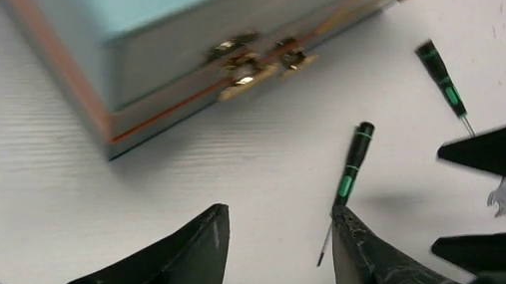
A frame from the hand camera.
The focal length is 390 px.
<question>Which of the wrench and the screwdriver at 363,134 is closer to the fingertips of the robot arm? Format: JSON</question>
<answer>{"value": "screwdriver"}</answer>
